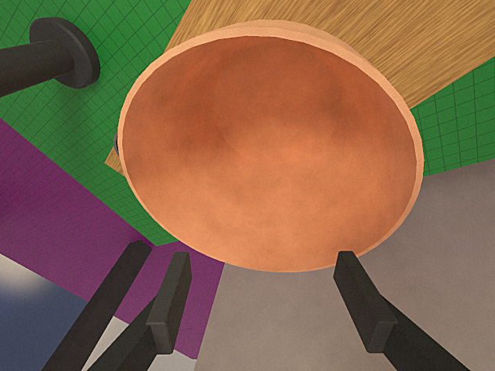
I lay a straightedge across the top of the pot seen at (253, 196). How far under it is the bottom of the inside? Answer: 6.9 inches
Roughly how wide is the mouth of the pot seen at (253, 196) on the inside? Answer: 9.2 inches
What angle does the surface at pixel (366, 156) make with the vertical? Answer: 8 deg
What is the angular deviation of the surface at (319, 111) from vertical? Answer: 90 deg
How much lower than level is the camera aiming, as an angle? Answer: 48 deg
